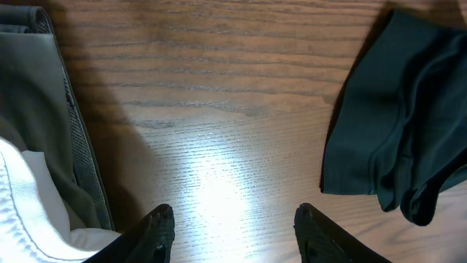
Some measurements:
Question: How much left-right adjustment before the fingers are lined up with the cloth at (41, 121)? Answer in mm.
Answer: Left: 126 mm

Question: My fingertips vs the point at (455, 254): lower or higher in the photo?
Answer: Higher

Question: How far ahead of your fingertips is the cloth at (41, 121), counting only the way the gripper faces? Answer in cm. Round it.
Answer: Roughly 7 cm

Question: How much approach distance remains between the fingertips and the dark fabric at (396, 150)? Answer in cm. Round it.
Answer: Roughly 17 cm

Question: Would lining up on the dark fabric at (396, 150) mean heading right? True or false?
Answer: True

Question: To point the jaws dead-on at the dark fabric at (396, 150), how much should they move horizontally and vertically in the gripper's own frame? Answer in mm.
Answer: Right: 188 mm, then down: 68 mm

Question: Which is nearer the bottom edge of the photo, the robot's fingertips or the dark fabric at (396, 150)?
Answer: The robot's fingertips

